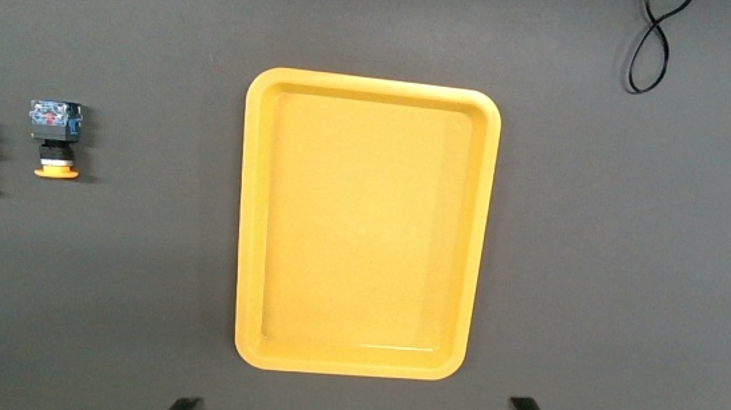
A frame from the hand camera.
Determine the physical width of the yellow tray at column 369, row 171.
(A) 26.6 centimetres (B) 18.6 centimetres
A
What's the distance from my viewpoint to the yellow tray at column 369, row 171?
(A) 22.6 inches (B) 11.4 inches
A
